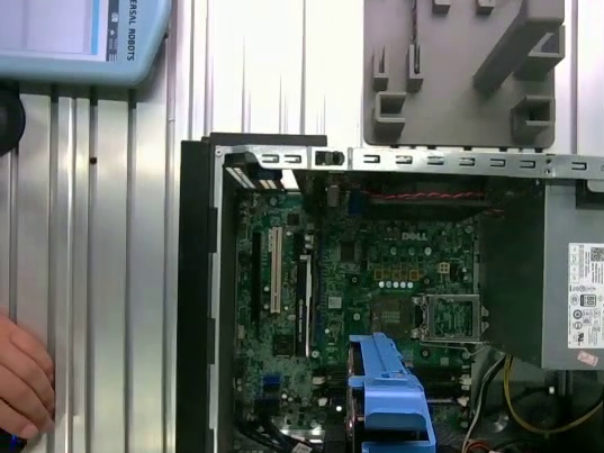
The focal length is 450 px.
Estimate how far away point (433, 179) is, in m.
0.314
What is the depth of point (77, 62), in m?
0.430
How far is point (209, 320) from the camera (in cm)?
30.1
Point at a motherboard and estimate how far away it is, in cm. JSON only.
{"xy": [382, 282], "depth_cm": 45.5}
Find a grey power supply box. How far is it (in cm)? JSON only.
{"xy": [585, 282], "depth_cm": 32.7}
